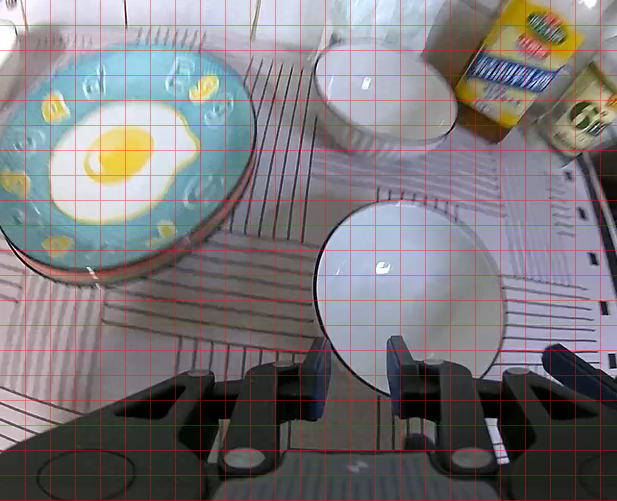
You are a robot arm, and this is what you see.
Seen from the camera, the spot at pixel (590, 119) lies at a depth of 30.7 cm.
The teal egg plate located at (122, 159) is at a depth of 25.6 cm.
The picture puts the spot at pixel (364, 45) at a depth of 30.4 cm.
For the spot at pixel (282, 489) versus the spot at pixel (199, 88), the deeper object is the spot at pixel (199, 88).
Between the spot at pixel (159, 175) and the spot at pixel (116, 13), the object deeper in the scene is the spot at pixel (116, 13).
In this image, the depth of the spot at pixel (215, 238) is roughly 26.4 cm.
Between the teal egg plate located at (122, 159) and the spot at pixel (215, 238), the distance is 9.4 cm.
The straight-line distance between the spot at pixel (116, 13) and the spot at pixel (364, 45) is 27.4 cm.
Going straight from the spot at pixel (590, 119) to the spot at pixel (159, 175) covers 40.6 cm.
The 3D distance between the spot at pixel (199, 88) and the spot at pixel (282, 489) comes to 29.1 cm.
